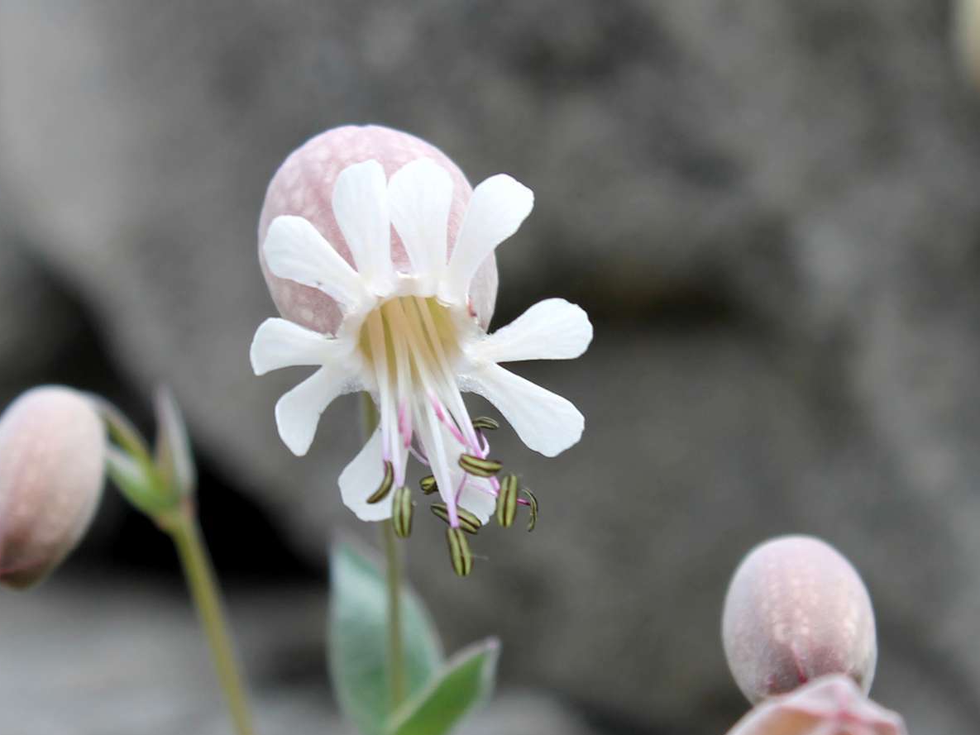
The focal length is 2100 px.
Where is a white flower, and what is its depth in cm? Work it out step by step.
Location: (418, 340)
Edges: (357, 165), (466, 569)
Apparent span = sqrt((466 - 357)^2 + (569 - 165)^2) = 418 px
Actual span: about 2.3 cm
Distance = focal length * actual span / apparent span = 2100 * 2.3 / 418 = 11.6 cm
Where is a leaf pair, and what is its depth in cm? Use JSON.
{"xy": [421, 667], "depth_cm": 14.6}
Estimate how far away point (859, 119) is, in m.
0.20
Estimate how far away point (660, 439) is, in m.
0.21
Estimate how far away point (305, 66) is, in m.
0.21
